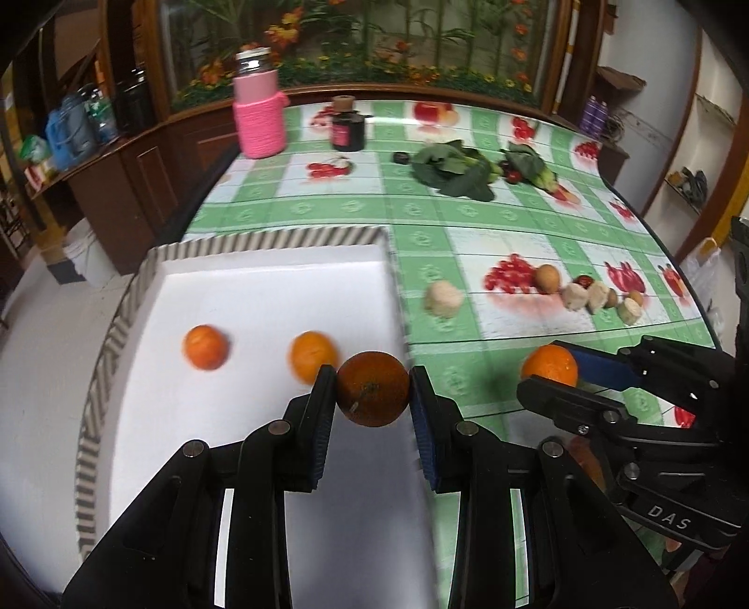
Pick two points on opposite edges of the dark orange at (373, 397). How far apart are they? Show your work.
Real size ≈ 3.1 cm
Edges: (373, 351), (373, 427)
Apparent size = 427 - 351 = 76 px
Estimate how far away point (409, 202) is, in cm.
32.4
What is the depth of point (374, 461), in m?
0.16
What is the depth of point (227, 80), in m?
0.81
